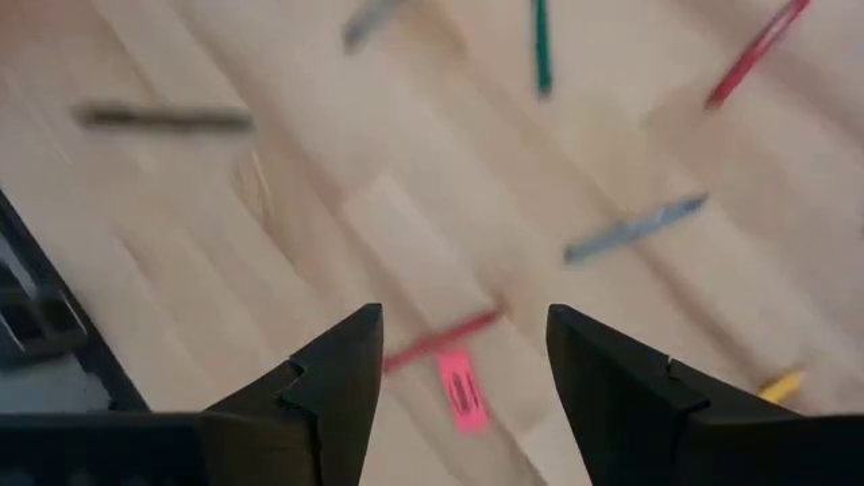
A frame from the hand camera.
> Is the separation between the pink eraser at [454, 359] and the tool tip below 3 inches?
no
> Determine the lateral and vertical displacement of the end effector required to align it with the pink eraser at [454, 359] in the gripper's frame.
0.2 inches to the right; 4.3 inches down
